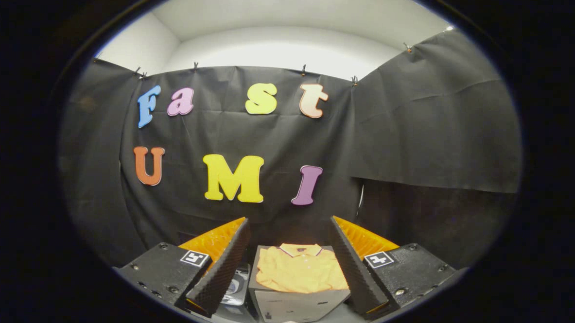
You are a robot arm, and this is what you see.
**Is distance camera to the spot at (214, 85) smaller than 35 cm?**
No.

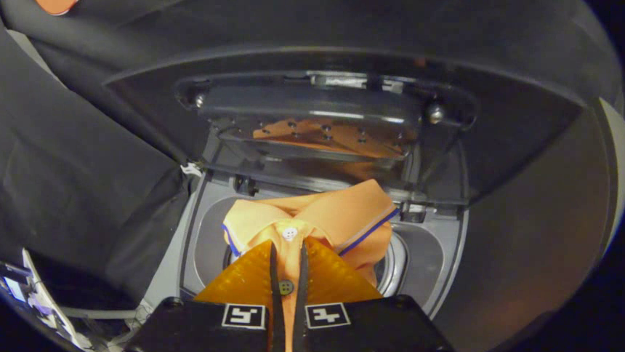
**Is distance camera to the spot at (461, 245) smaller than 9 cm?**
No.

